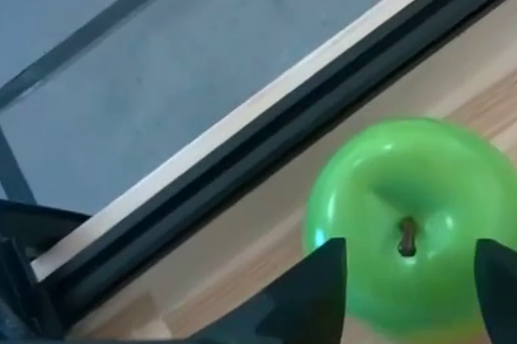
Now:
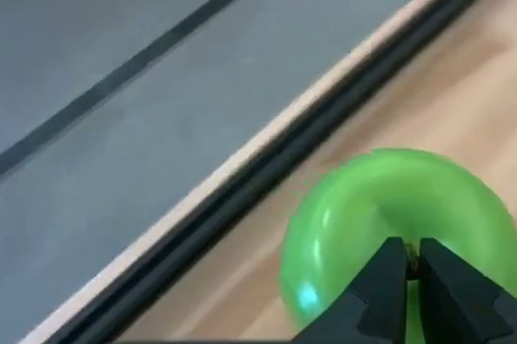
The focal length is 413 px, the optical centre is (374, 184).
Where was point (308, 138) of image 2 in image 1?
out of view
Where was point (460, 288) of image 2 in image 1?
on the gripper
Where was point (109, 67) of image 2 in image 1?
out of view
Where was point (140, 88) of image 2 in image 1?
out of view
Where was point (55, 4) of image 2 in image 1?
out of view
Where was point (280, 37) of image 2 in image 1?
out of view
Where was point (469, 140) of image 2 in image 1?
out of view
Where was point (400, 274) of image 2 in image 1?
on the gripper
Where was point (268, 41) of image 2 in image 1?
out of view
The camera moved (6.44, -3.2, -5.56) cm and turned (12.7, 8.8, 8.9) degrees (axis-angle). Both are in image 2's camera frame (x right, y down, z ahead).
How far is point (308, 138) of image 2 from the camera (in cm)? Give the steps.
Same point in image 1: out of view, so can't triangulate
Depth ≈ 27.4 cm
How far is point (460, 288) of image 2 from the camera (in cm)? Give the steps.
Same point in image 1: it moves with the camera, so can't triangulate
Depth ≈ 7.5 cm
